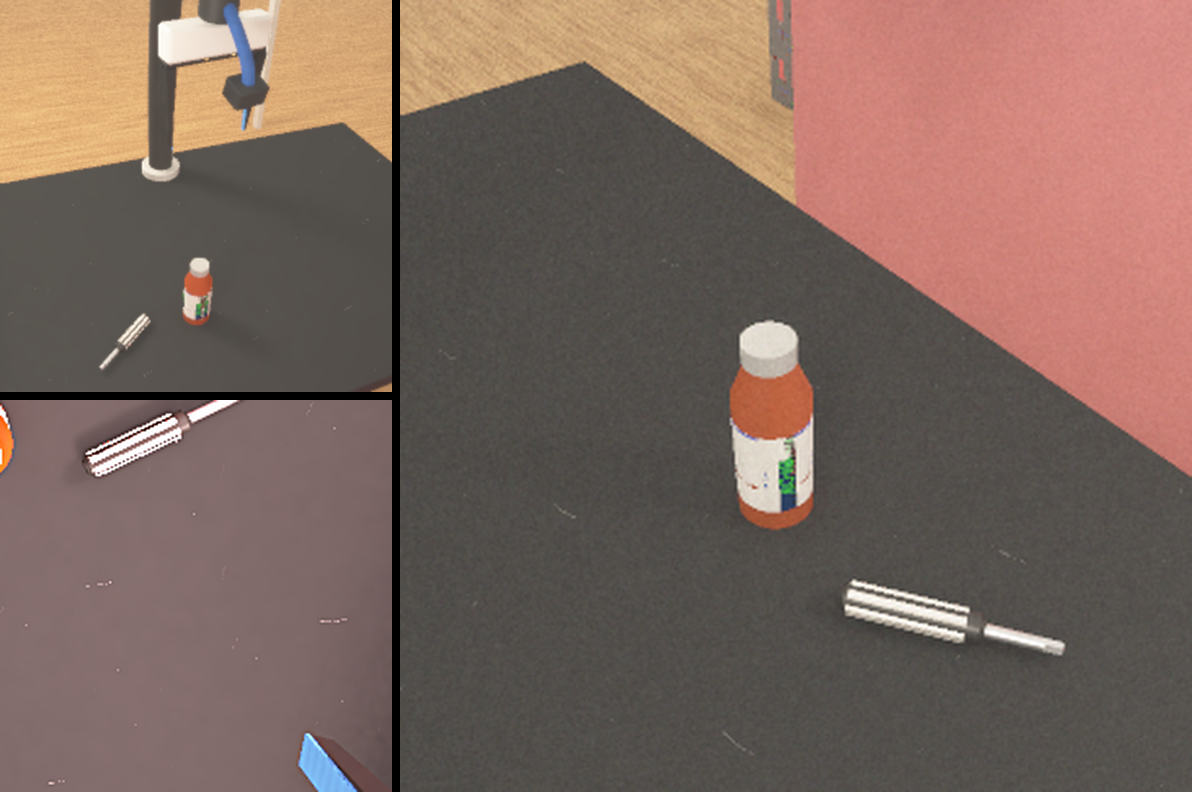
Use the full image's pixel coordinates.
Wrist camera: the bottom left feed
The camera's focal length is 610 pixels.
Question: Is the separation between the screwdriver near (151,436) and the camera under 90 centimetres? Return a boolean.
Answer: True

Question: dist the screwdriver near (151,436) to the spot at pixel (272,576) in centimetres?
Answer: 15.4 centimetres.

Question: Compute the depth of the spot at pixel (225,465) in camera coordinates. (in centimetres)
Answer: 47.3 centimetres.

Question: closer to camera: the spot at pixel (225,683) or the spot at pixel (160,481)?
Answer: The spot at pixel (160,481).

Question: how far apart the spot at pixel (225,465) and the spot at pixel (225,683)
(in centimetres)
Answer: 18.2 centimetres.

Question: How far away from the viewer does the spot at pixel (272,576) sit in centimetres?
Answer: 52.2 centimetres.

